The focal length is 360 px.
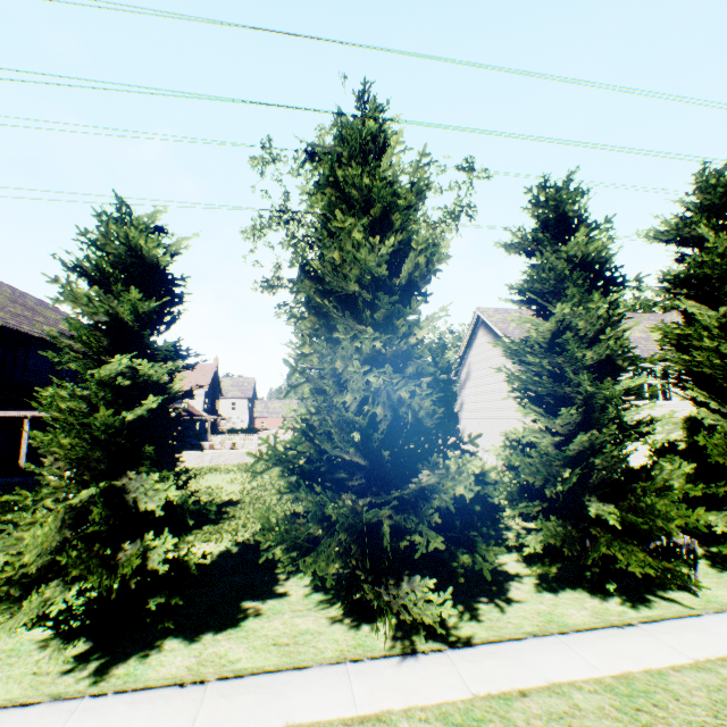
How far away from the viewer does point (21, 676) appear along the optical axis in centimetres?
616

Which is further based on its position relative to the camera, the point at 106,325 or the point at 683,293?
the point at 683,293

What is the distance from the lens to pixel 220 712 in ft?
17.1

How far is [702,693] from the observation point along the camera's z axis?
213 inches

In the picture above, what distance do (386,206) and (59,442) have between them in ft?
25.3

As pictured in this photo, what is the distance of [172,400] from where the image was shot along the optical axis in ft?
25.0

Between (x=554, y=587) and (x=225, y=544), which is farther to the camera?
(x=225, y=544)

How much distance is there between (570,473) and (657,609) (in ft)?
10.2

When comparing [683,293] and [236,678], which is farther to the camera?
[683,293]

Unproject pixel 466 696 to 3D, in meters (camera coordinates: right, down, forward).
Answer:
(1.53, 4.97, 5.42)

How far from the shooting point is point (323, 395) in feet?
25.6

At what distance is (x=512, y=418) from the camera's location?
878 inches

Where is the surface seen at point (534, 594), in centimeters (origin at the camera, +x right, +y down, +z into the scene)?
(407, 550, 866)

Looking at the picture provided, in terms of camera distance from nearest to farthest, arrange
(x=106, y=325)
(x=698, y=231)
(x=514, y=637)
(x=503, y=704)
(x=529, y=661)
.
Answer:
(x=503, y=704), (x=529, y=661), (x=514, y=637), (x=106, y=325), (x=698, y=231)

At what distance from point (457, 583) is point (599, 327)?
23.9 feet

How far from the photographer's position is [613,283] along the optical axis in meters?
9.44

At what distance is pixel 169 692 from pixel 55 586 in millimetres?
2544

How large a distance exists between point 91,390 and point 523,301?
1060cm

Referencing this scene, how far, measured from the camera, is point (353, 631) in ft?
24.0

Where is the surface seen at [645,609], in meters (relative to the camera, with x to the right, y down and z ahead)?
(6.16, 5.36, 7.93)

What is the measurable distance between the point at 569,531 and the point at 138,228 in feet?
37.1

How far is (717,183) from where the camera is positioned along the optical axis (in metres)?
10.4

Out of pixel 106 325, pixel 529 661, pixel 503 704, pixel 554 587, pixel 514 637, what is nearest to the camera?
pixel 503 704
